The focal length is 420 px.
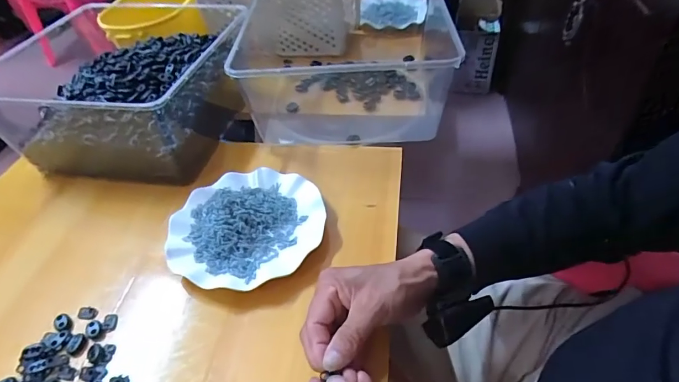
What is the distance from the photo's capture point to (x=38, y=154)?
23.26 inches

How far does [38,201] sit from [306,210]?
0.391 meters

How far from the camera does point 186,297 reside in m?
0.458

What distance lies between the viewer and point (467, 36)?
153.9 cm

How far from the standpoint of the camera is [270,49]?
84.3cm

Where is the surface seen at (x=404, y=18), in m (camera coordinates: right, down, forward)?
(0.141, -0.374, 0.920)

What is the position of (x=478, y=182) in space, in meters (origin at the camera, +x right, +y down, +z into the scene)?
(0.489, -0.028, 1.469)

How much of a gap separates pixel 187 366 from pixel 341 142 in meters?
0.364

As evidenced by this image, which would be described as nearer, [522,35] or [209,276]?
[209,276]

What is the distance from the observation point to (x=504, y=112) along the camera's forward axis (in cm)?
159.3

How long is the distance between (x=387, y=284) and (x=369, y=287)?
0.015 meters

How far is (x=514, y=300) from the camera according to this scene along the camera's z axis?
49.3 cm

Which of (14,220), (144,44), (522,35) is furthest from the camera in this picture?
(522,35)

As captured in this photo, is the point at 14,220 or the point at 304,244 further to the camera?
the point at 14,220

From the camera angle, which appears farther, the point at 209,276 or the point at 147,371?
the point at 209,276

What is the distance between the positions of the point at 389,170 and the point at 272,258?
0.220 metres

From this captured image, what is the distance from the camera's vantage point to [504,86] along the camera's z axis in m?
1.607

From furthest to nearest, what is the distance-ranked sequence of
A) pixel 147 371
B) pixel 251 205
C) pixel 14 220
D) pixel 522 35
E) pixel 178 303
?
pixel 522 35
pixel 14 220
pixel 251 205
pixel 178 303
pixel 147 371

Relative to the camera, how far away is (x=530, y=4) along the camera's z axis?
1.458 metres

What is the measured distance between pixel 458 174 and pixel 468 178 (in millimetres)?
37

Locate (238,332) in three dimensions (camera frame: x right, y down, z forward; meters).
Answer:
(-0.102, 0.144, 0.425)

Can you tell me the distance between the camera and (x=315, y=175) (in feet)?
1.914

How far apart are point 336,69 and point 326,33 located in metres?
0.341
